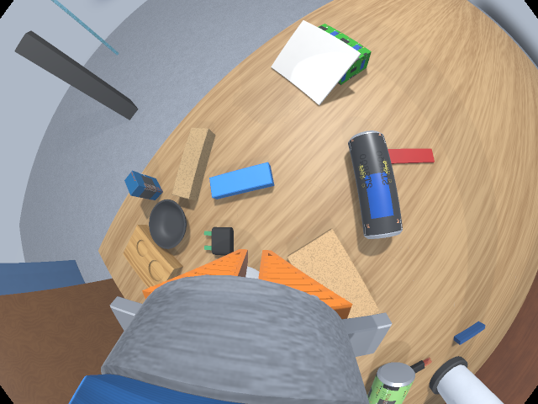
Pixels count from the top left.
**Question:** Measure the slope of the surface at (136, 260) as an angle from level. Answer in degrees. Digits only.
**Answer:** 1

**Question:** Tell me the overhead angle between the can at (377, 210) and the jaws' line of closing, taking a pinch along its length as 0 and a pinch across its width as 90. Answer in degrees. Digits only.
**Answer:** 82

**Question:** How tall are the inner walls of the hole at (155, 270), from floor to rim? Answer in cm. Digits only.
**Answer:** 0.5

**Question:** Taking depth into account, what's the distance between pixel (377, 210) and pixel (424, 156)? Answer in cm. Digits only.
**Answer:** 14.6

